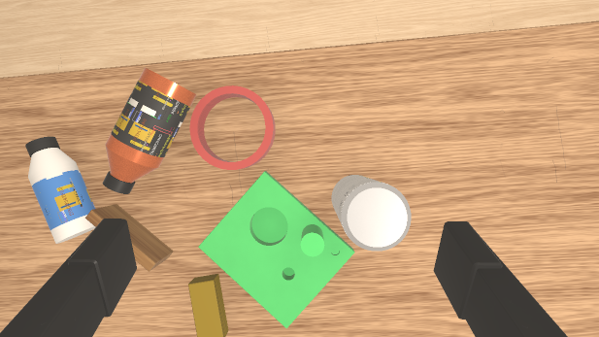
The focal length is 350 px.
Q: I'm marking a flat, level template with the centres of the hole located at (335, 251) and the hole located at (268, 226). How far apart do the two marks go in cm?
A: 7.8cm.
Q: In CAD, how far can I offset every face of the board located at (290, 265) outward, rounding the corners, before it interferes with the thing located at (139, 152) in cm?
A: 9.1cm.
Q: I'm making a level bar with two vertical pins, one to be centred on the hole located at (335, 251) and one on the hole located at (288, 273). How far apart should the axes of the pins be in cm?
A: 5.7cm.
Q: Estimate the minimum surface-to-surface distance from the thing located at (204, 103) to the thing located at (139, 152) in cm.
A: 0.5cm.
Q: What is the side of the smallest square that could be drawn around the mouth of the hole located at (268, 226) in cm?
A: 4.3cm.
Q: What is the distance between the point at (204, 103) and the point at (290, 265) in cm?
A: 20.3cm.
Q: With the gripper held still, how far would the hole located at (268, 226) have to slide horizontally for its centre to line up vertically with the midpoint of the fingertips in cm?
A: 6.1cm.
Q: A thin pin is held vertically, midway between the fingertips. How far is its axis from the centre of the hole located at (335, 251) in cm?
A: 8.1cm.
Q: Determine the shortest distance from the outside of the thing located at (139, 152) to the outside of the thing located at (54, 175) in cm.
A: 3.1cm.
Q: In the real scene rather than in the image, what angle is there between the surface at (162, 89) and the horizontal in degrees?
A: 17 deg.
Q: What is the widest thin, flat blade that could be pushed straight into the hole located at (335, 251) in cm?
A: 1.0cm.
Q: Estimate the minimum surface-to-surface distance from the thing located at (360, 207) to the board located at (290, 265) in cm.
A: 1.8cm.
